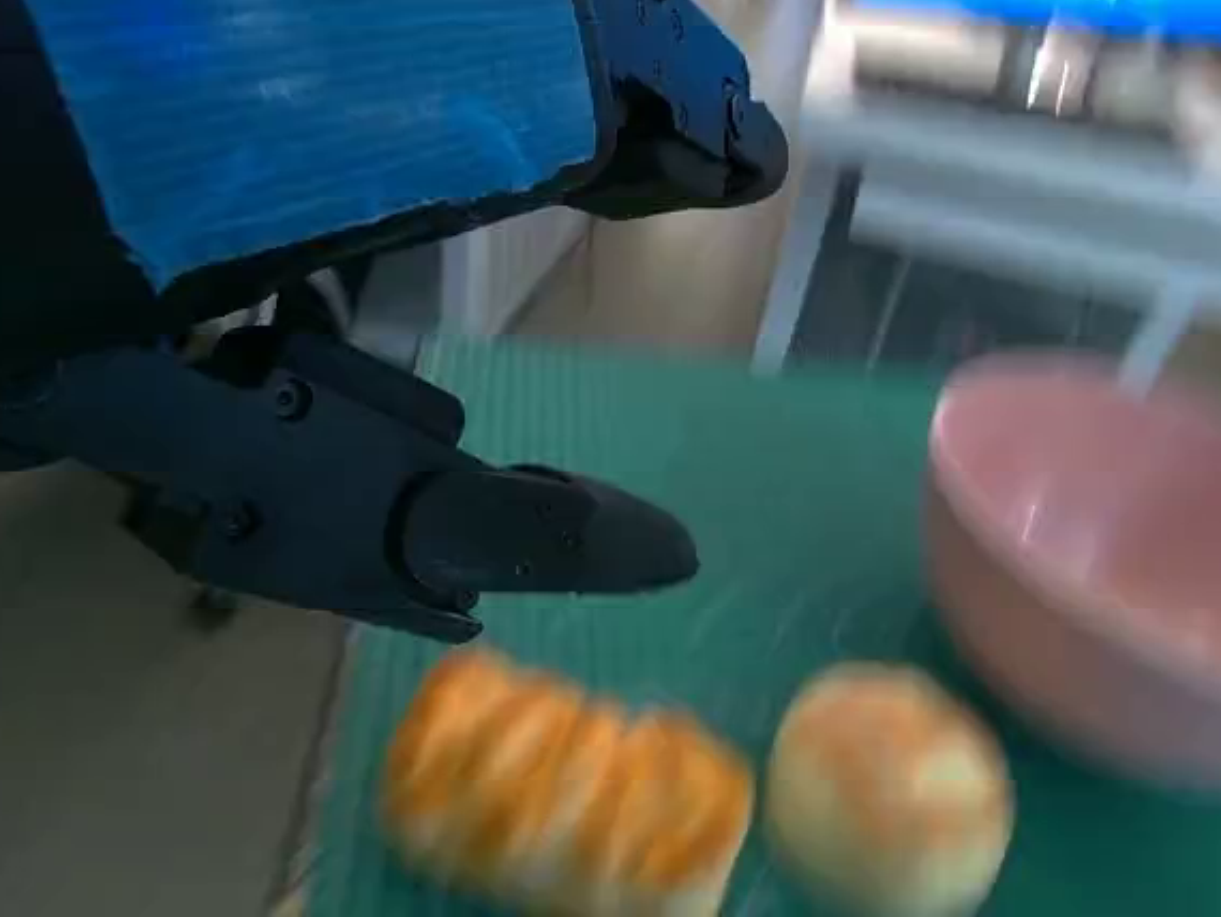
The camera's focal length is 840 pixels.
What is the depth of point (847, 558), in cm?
38.5
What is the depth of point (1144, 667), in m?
0.263
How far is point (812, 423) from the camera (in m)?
0.470
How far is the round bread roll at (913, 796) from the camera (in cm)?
24.9
